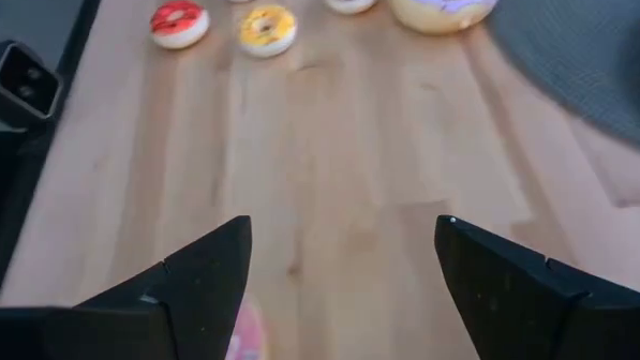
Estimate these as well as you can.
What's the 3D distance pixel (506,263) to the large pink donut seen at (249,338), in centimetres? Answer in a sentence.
Taking depth into account, pixel (506,263) and the large pink donut seen at (249,338) are 14.7 centimetres apart.
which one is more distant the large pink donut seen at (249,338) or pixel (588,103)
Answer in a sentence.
Between the large pink donut seen at (249,338) and pixel (588,103), the object deeper in the scene is pixel (588,103).
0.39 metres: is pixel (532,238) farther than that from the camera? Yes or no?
No
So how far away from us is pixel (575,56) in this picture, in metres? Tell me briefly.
Pixel (575,56) has a depth from the camera of 0.239 metres.
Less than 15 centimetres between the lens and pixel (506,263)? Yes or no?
Yes
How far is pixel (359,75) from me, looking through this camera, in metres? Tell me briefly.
Measured from the camera, pixel (359,75) is 0.256 metres away.
